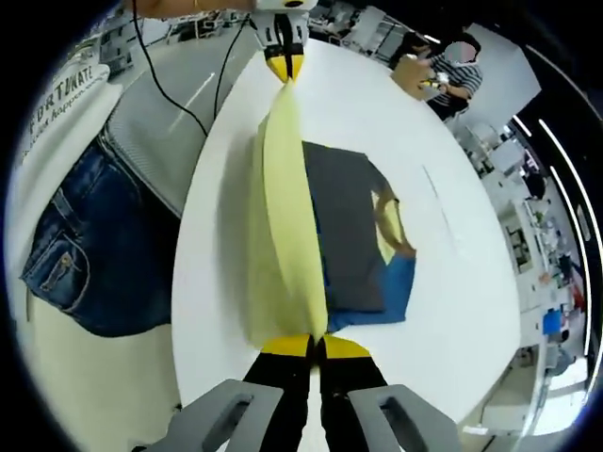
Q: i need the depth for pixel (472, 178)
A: approx. 69.8 cm
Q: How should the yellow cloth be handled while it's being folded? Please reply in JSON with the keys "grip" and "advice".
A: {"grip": "pinch gently at both ends", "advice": "Keep it lightly taut and move both ends together so it folds without wrinkling."}
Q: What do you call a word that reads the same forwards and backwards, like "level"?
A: Such a word is called a palindrome.
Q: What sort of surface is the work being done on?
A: It is being done on a smooth white tabletop.
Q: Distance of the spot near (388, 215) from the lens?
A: approx. 34.9 cm
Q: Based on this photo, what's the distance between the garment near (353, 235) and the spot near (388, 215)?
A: approx. 9.9 cm
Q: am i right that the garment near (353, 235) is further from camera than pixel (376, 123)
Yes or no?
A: no
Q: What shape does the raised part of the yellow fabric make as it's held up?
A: It makes a long, narrow fold that tapers toward the points where it is gripped.
